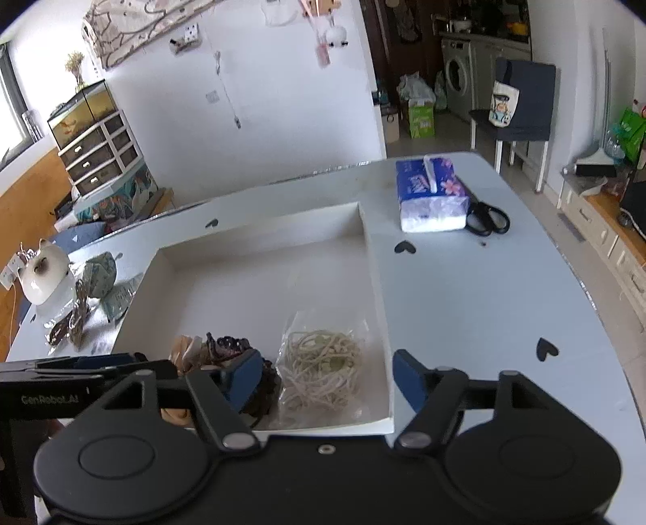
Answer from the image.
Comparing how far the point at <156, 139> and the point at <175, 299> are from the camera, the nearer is the point at <175, 299>.
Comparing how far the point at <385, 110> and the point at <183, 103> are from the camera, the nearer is the point at <183, 103>.
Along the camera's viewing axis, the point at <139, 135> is 113.1 cm out.
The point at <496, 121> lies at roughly 118.2 cm from the camera.
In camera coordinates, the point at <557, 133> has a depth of 113.5 cm.
